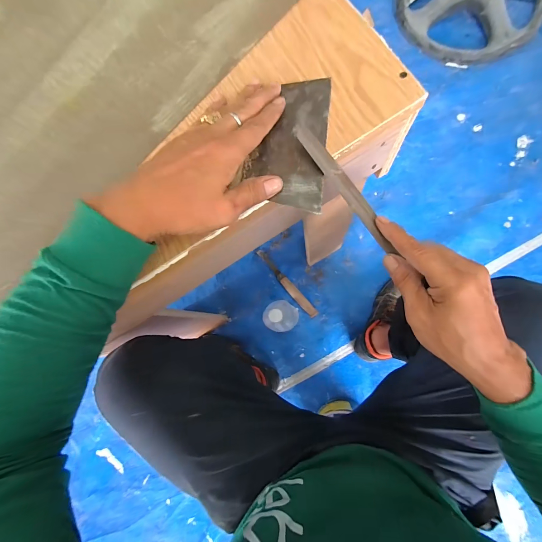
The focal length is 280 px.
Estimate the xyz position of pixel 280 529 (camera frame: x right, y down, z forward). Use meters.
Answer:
(0.010, 0.266, 0.275)

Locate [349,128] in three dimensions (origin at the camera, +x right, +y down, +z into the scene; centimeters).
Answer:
(8.4, -14.8, 29.7)

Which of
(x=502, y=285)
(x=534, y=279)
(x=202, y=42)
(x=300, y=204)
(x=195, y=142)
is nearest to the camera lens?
(x=195, y=142)

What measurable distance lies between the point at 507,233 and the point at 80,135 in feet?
3.50

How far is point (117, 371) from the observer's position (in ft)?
1.27

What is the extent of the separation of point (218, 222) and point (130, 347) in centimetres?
26.7

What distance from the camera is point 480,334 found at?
0.798ft

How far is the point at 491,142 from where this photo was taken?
0.89 m

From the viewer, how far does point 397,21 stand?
1.00 meters

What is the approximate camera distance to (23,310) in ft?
0.72

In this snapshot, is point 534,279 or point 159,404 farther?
point 534,279

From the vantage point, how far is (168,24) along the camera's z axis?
34.9 centimetres

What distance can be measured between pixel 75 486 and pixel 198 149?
121.7cm

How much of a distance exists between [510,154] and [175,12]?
1032 mm

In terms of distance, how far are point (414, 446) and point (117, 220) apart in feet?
1.69

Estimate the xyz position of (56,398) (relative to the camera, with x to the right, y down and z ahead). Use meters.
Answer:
(-0.174, 0.105, 0.235)

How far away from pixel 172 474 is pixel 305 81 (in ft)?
1.73

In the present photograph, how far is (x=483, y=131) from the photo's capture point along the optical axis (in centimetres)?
89.9

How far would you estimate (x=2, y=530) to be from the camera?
0.590 ft

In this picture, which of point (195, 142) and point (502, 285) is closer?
point (195, 142)

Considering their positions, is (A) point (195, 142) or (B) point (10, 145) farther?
(B) point (10, 145)

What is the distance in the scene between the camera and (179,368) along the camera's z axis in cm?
45.0

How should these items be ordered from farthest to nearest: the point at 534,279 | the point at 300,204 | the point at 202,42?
the point at 534,279, the point at 202,42, the point at 300,204
